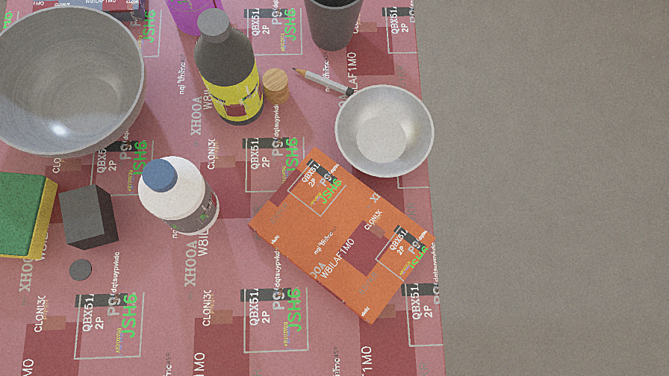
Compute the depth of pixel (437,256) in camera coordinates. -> ~146 cm
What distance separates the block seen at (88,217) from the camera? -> ~58 cm
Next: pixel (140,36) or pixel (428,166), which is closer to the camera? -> pixel (140,36)
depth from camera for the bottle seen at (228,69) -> ~53 cm
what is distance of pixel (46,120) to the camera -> ~65 cm
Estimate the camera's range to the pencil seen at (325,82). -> ~67 cm
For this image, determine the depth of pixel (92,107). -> ~66 cm
